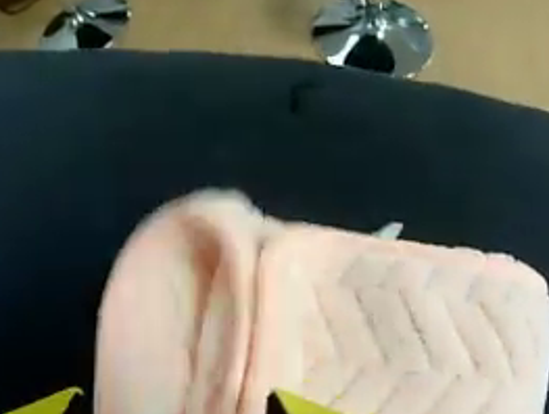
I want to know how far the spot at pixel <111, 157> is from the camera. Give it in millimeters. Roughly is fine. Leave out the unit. 239
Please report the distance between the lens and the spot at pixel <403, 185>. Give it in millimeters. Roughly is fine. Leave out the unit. 214
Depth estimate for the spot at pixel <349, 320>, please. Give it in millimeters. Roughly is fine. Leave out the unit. 180
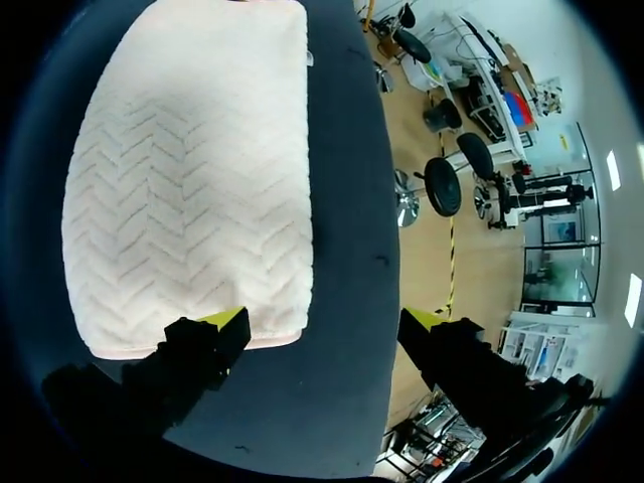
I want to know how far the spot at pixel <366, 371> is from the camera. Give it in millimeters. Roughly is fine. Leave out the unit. 198
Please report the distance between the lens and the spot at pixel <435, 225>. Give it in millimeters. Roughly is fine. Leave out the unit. 1378
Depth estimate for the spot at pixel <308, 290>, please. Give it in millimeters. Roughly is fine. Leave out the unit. 151
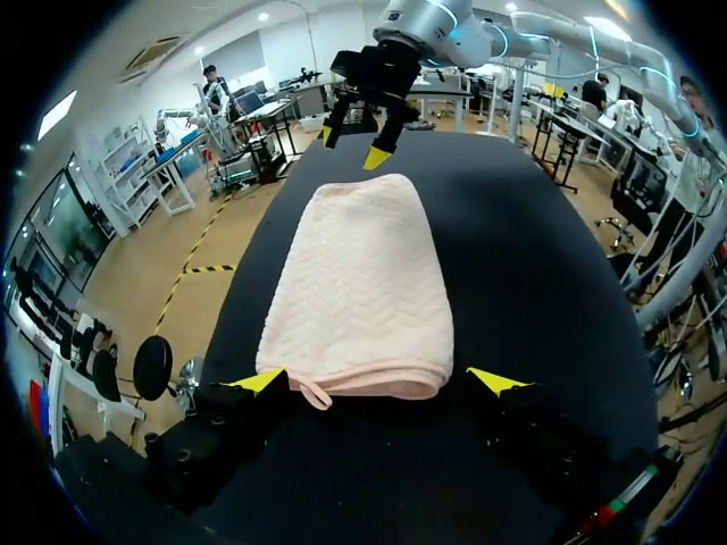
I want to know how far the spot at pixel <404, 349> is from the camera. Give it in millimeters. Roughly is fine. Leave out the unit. 213
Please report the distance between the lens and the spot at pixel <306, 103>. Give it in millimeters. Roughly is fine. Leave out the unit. 2614
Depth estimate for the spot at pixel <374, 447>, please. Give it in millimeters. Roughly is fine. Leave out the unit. 192
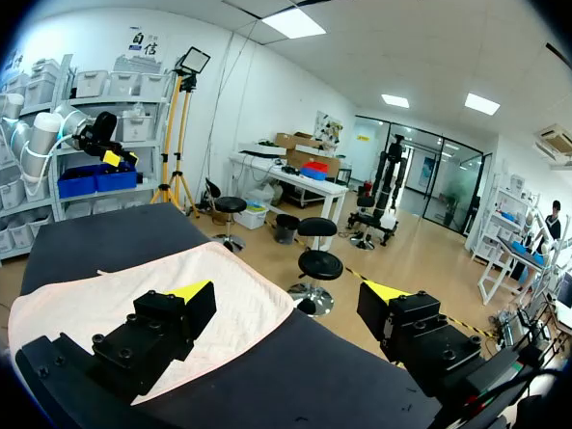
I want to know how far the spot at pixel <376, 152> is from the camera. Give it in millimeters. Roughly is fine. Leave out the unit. 4467
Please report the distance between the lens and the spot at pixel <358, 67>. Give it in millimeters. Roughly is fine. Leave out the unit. 2379
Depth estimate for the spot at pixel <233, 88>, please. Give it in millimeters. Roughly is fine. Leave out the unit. 2252
